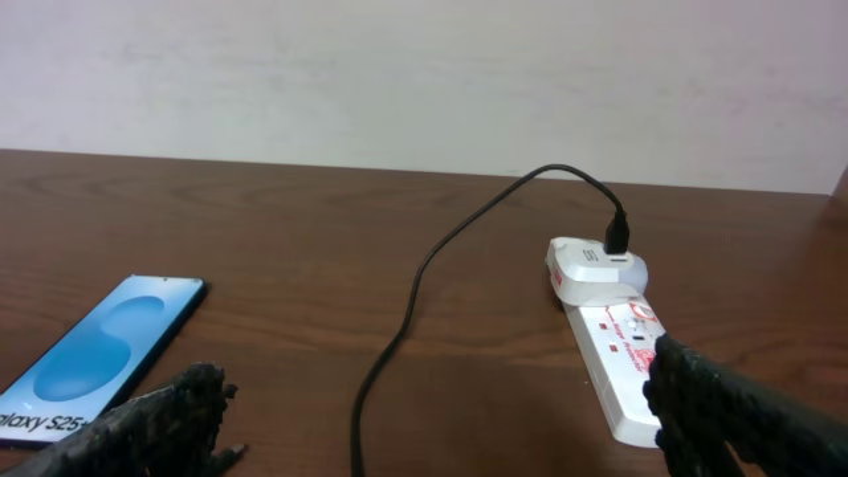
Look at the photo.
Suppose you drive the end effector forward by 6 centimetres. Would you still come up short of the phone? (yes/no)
yes

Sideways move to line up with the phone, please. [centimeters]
21.4 left

